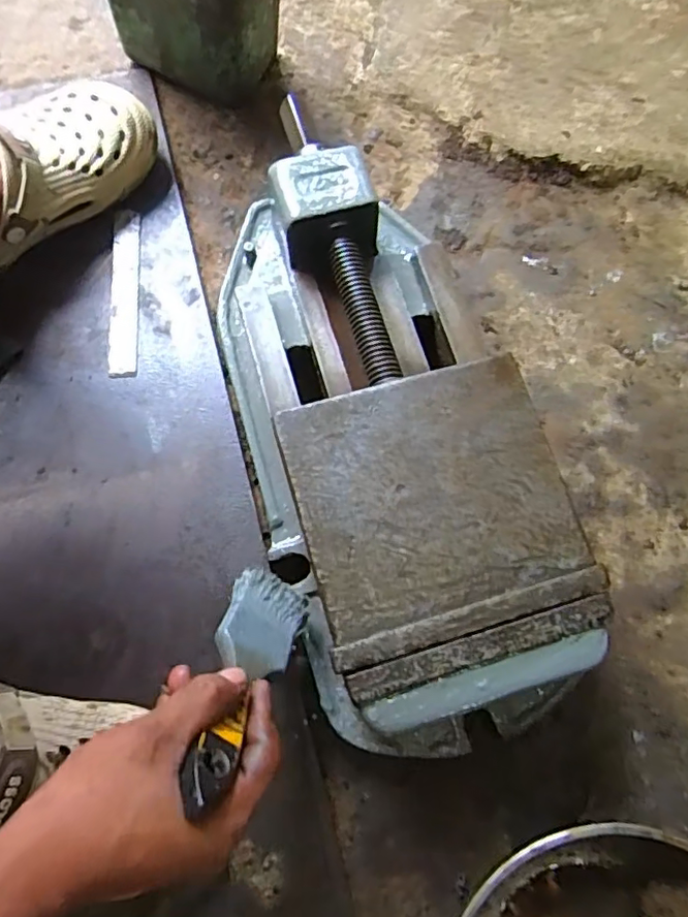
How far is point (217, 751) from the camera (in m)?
0.326
